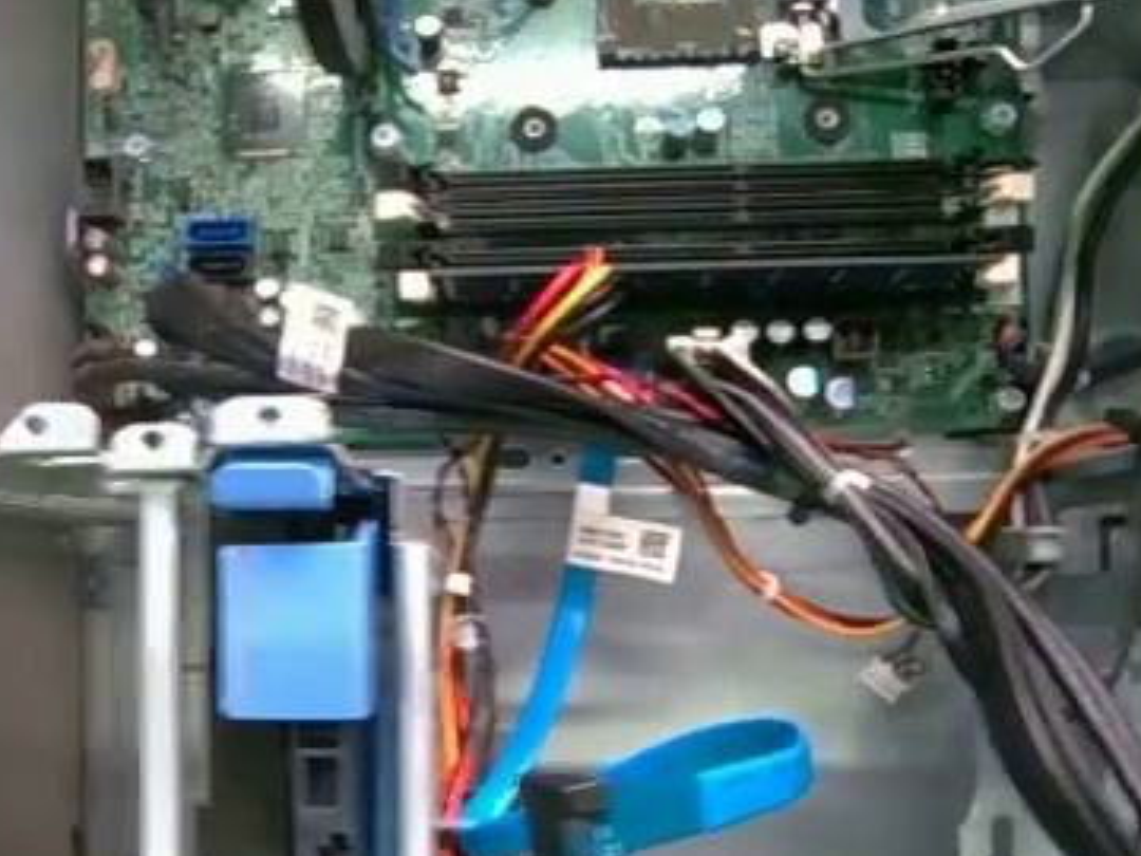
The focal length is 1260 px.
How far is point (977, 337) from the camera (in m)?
0.318
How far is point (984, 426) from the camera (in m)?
0.318
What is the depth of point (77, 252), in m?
0.322
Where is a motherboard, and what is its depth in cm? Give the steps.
Position in the image: (429, 39)
Edges: (82, 96), (1023, 110)
Size in the image = √((1023 − 82)² + (110 − 96)²) = 941 px
Real size ≈ 24.4 cm
Distance = focal length × real size / size in the image = 1260 × 24.4 / 941 = 32.7 cm
